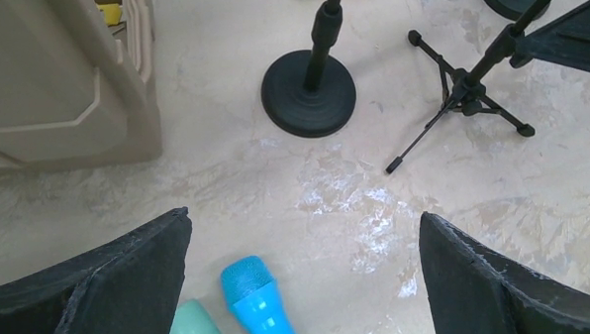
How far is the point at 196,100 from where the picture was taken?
479 millimetres

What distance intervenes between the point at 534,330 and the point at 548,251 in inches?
18.36

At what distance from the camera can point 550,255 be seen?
456 millimetres

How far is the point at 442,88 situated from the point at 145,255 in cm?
47.8

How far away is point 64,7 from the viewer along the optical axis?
0.157 meters

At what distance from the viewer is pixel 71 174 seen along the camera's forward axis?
0.437m

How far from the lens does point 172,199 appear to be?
438 millimetres

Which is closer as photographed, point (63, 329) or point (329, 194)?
point (63, 329)

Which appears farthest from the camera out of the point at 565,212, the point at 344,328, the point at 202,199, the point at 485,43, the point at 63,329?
the point at 485,43

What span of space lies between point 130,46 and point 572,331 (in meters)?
0.301

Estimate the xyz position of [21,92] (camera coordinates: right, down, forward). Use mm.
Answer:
(-106, -29, 171)

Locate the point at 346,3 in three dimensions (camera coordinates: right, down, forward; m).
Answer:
(0.069, -0.215, 0.548)

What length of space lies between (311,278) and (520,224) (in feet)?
0.809

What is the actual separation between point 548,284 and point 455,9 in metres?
0.566

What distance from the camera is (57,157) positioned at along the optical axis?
23.9cm

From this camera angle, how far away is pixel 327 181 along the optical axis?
46.1cm

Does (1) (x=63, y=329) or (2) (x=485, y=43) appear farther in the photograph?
(2) (x=485, y=43)

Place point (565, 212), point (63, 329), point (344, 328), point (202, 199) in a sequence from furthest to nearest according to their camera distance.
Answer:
point (565, 212)
point (202, 199)
point (344, 328)
point (63, 329)

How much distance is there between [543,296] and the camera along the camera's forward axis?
76mm

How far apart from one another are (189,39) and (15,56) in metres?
0.376

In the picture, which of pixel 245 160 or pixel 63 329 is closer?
pixel 63 329

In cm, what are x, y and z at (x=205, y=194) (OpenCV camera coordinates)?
(-9.1, 2.8, 44.4)

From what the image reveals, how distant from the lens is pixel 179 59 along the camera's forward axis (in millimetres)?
494
